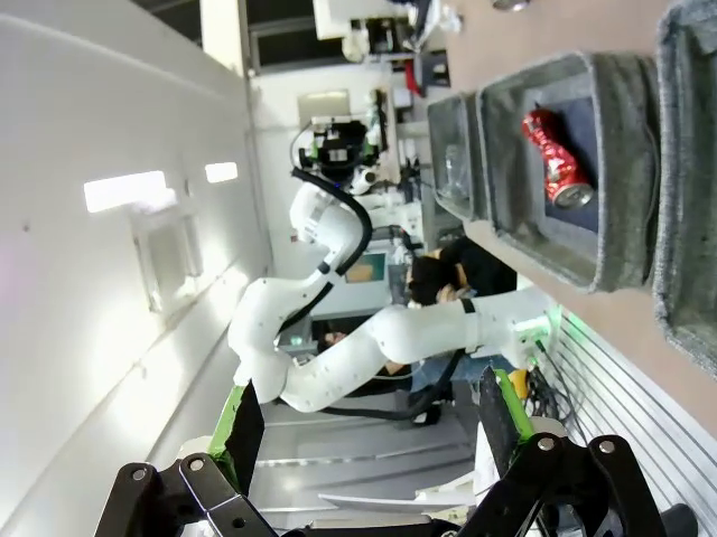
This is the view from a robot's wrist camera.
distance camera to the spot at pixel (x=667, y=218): 8.3 inches
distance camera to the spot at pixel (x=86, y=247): 77.1 inches
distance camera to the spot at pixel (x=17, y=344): 53.0 inches
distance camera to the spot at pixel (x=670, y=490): 16.4 inches
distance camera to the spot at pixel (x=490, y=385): 5.1 inches
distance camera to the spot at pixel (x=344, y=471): 140.5 inches
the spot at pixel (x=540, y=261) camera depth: 17.4 inches
